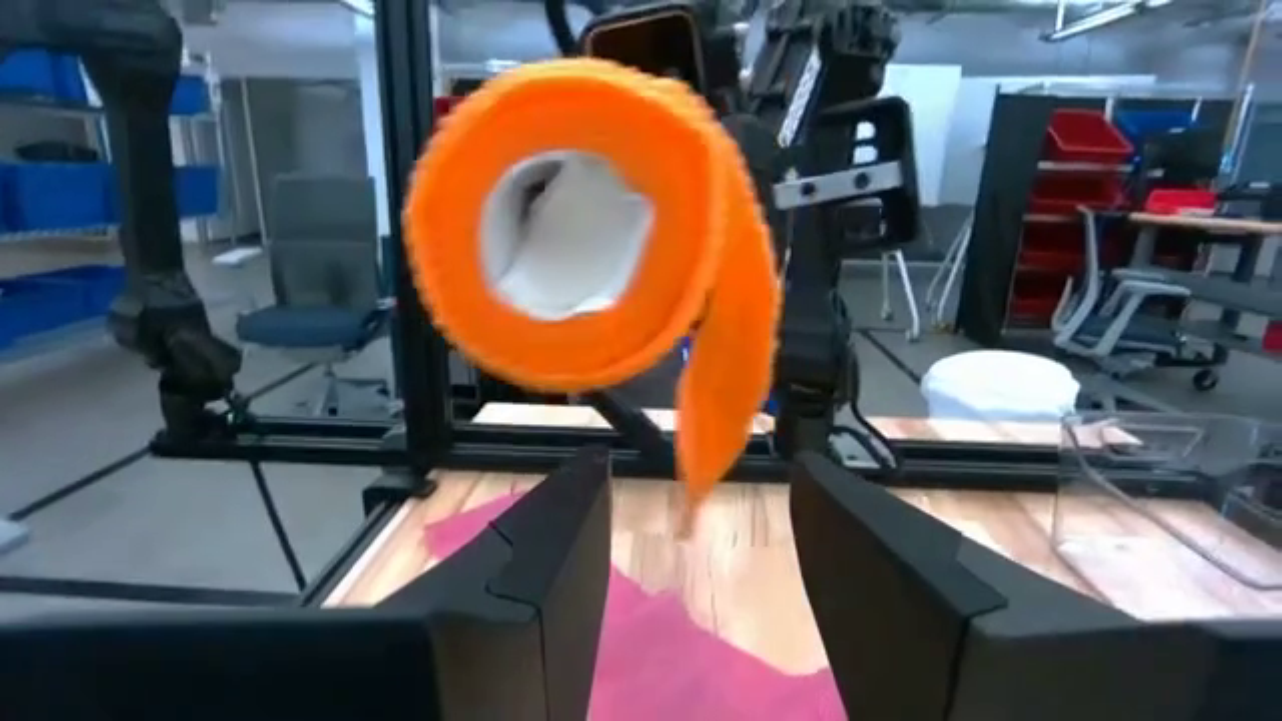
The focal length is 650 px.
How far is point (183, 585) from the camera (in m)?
1.667
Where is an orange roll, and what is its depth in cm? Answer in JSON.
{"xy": [637, 221], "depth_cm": 8.5}
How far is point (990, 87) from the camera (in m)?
4.172
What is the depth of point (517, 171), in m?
0.085
